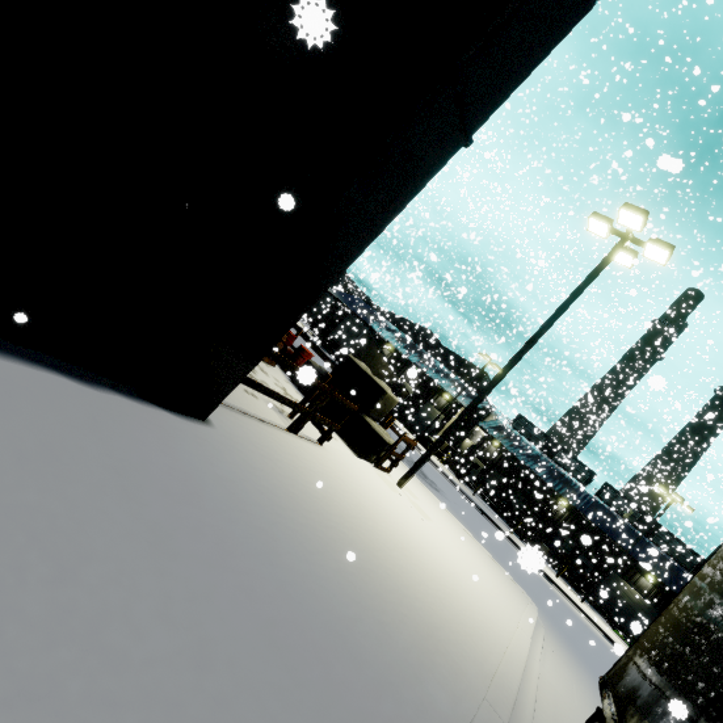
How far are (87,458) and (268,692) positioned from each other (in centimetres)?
203

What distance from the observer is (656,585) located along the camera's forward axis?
38810mm

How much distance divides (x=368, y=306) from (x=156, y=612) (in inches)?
2152

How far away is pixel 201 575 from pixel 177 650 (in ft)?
2.09

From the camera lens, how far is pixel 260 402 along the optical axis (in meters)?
8.74

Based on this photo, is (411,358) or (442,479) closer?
(442,479)

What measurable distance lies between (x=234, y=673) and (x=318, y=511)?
320 centimetres

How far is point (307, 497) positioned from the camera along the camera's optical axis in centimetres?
584

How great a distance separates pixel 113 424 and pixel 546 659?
1095 cm

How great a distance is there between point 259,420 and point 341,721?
4721 mm

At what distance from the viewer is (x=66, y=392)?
361 centimetres

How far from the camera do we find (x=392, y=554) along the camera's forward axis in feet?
21.8

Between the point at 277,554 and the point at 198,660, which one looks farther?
the point at 277,554

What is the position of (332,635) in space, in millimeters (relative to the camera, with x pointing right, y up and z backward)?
(-240, -2358, -3622)

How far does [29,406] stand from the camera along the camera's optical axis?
3142 millimetres

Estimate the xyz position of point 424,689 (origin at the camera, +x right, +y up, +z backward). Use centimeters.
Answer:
(61, -314, -401)

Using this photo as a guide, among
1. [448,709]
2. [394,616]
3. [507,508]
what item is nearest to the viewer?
[448,709]

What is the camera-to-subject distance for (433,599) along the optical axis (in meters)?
6.35

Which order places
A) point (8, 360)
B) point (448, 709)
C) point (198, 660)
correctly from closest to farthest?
point (198, 660) → point (8, 360) → point (448, 709)

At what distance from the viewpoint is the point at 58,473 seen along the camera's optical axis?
283 centimetres

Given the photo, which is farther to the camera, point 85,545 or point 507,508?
point 507,508

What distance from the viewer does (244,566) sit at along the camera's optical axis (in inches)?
138

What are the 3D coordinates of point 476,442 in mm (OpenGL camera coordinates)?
(14071, -9907, -50387)
